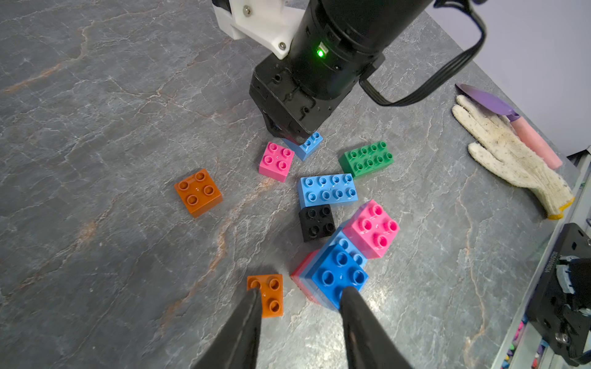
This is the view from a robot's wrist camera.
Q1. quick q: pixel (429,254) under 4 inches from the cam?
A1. No.

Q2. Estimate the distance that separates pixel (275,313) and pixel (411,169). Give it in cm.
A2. 25.2 centimeters.

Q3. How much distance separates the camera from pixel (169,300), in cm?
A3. 18.1 centimeters.

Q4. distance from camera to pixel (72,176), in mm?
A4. 196 millimeters.

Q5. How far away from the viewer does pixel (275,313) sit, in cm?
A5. 17.6 centimeters.

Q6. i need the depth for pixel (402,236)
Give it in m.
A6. 0.258 meters.

